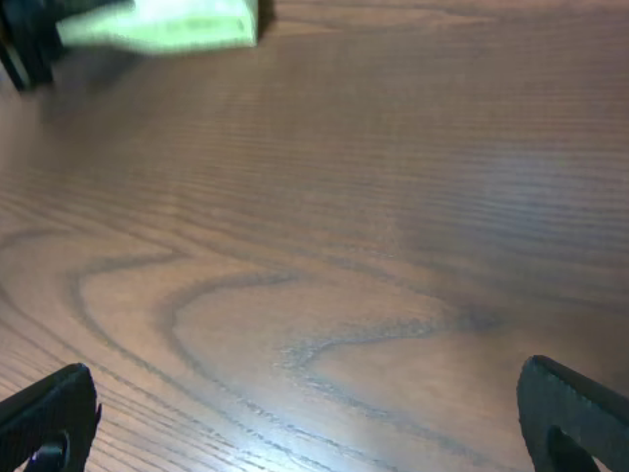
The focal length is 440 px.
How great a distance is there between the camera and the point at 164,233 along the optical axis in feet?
0.984

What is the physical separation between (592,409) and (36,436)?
9.4 cm

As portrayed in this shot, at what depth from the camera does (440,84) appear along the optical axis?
0.264m

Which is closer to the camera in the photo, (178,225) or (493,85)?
(493,85)

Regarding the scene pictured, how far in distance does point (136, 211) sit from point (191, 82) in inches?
4.44

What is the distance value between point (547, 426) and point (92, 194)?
34.8 cm

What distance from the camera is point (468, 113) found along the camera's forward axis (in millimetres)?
252

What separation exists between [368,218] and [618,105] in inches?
5.43

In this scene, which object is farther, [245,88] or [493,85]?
[245,88]

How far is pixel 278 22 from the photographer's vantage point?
1.087 feet

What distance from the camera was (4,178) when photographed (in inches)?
15.40

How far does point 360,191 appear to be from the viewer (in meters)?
0.259

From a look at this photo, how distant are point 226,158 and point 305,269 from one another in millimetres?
106

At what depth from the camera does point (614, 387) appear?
7.36 inches

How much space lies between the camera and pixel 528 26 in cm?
25.7

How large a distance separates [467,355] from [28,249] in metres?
0.338

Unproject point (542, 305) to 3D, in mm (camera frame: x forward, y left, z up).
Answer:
(206, -106, -32)

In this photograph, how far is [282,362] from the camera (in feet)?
0.787

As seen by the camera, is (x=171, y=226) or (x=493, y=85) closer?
(x=493, y=85)

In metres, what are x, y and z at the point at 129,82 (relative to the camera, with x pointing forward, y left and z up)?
(0.371, 0.161, 0.134)

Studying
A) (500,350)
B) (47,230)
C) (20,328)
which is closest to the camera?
(500,350)

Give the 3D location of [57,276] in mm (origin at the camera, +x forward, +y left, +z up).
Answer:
(323, 197, -31)

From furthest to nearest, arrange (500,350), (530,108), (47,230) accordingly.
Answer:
(47,230)
(530,108)
(500,350)
